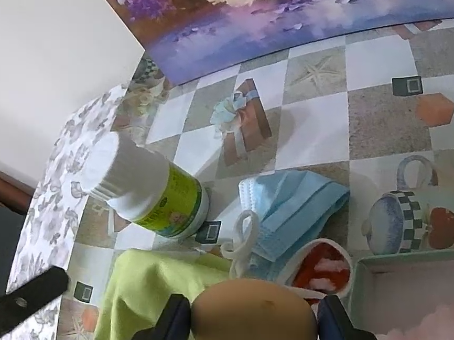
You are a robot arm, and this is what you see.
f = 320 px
From the camera's view, would pushing the tan egg-shaped soft ball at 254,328 on its right side make it slide toward the bottle at 146,189?
Yes
To touch the tan egg-shaped soft ball and then the bottle at 146,189, should the gripper travel to the right or left?
Left
With view-space z negative in front of the camera, would the bottle at 146,189 or the tan egg-shaped soft ball have a z of smaller magnitude? Answer the bottle at 146,189 or the tan egg-shaped soft ball.
The tan egg-shaped soft ball
In a y-up frame laid over the photo, is the y component of the offset vector from the bottle at 146,189 toward the tan egg-shaped soft ball positive or negative?
Negative
If a point cloud filter discards everything beyond a cutoff distance, which of the tan egg-shaped soft ball or the bottle at 146,189 could survive while the other is cut?
The tan egg-shaped soft ball
Which side of the photo, bottom or top, should a crop start from so that the bottle at 146,189 disappears before the tan egg-shaped soft ball?
Top
